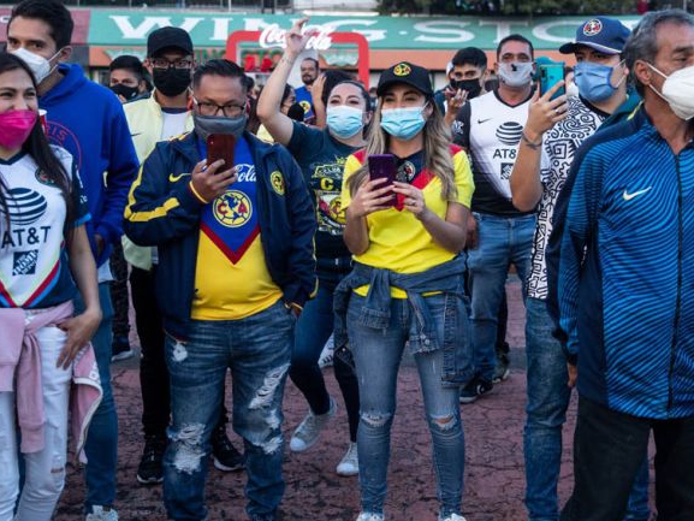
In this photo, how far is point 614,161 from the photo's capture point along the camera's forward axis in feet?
10.4

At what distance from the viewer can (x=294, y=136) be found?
5048mm

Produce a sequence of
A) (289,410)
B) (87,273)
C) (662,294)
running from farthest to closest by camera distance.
(289,410) > (87,273) > (662,294)

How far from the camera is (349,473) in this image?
200 inches

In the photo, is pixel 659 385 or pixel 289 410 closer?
pixel 659 385

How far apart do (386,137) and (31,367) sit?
6.07 feet

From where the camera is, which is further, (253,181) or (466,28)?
(466,28)

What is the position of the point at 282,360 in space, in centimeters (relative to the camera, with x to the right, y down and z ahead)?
(-29, 45, 418)

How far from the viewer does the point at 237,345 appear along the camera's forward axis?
4056 millimetres

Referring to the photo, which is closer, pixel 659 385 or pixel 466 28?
pixel 659 385

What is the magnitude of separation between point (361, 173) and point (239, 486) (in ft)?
6.20

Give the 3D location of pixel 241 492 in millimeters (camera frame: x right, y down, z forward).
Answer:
(-552, 1212, 4888)

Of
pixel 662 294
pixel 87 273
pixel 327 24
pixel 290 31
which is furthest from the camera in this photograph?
pixel 327 24

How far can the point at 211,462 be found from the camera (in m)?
5.29

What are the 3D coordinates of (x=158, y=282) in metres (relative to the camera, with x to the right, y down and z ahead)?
(-0.82, 0.09, 4.08)

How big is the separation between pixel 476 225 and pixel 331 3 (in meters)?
28.9

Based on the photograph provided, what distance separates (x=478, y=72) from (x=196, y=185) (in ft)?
14.5

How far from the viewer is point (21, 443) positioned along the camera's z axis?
3.54 metres

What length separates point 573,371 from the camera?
11.2 feet

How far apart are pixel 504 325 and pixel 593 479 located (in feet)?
12.7

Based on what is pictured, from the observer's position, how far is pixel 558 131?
13.6 feet

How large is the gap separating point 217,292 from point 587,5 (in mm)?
31404

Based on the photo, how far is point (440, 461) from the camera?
4224 millimetres
